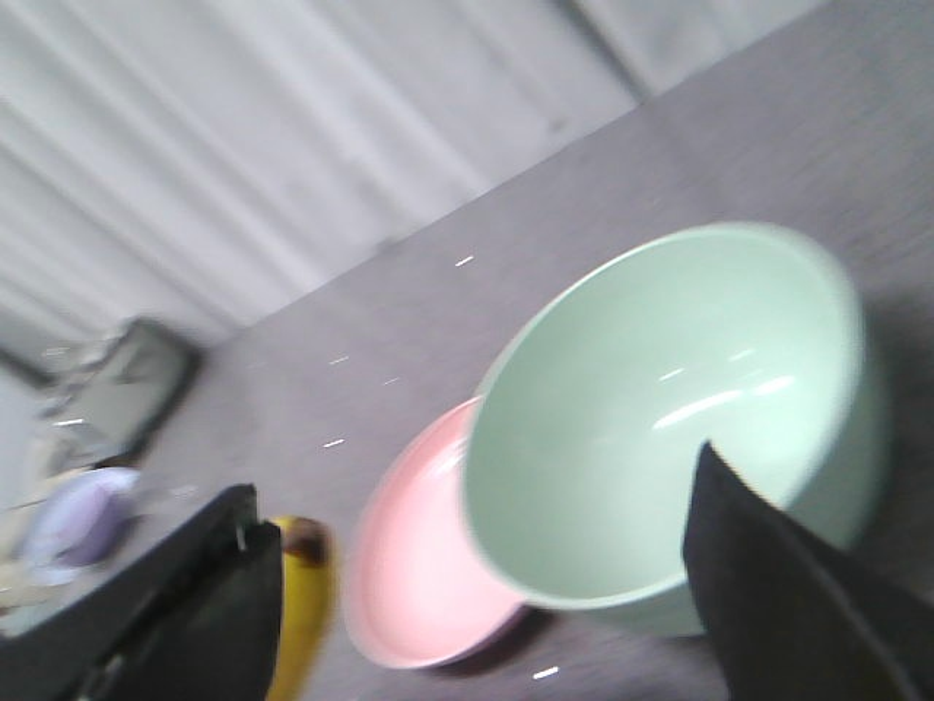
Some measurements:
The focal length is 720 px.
What's the approach distance from the fingertips to the bowl at <721, 332>?
Answer:
10.2 inches.
The bowl at <721, 332>: left or right of the hand?
Answer:
Right.
